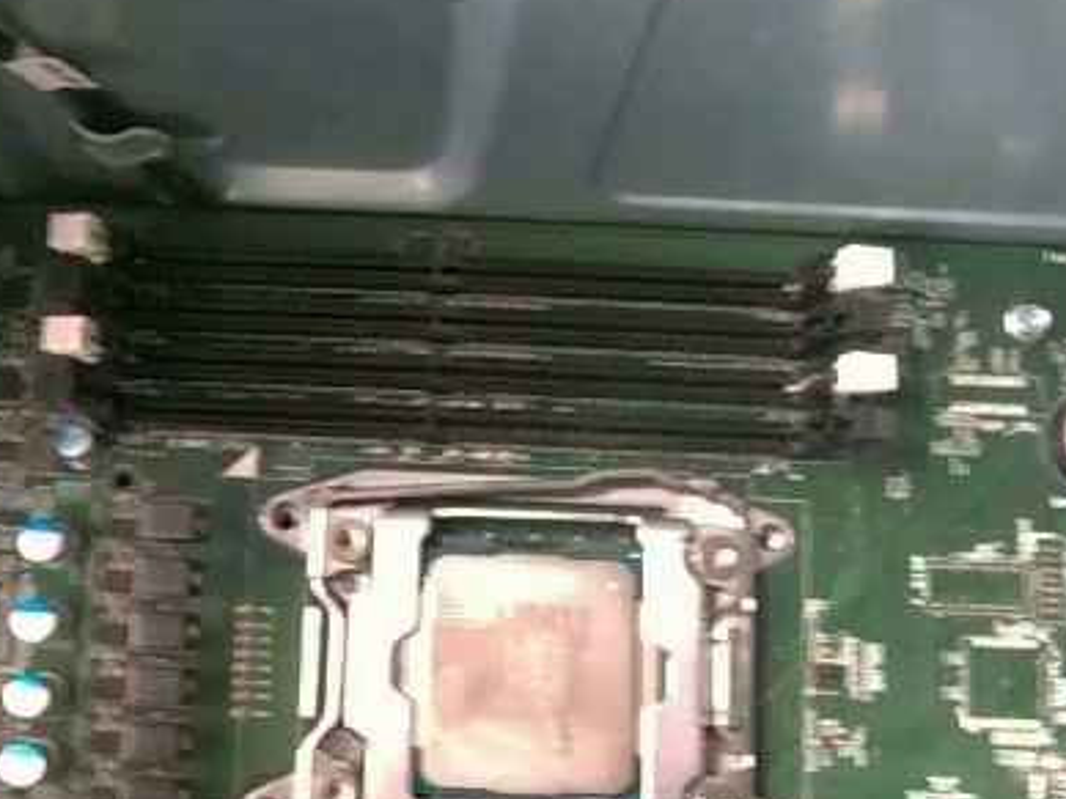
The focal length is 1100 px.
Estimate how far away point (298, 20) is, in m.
0.167
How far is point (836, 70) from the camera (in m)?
0.168
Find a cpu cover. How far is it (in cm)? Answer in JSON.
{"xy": [347, 674], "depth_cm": 20.2}
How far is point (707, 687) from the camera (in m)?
0.201
